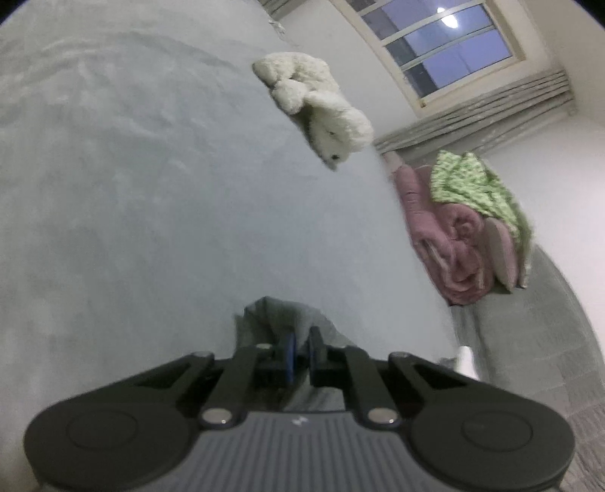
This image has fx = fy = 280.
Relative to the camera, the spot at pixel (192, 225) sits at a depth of 18.8 cm.
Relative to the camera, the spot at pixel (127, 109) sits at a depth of 16.5 cm.
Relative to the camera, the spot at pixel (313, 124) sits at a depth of 48.9 cm.
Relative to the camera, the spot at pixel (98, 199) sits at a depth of 13.0 cm.
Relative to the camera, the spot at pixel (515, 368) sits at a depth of 79.0 cm.
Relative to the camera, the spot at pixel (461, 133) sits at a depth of 192.4 cm.
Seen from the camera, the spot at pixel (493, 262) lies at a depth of 100.9 cm.
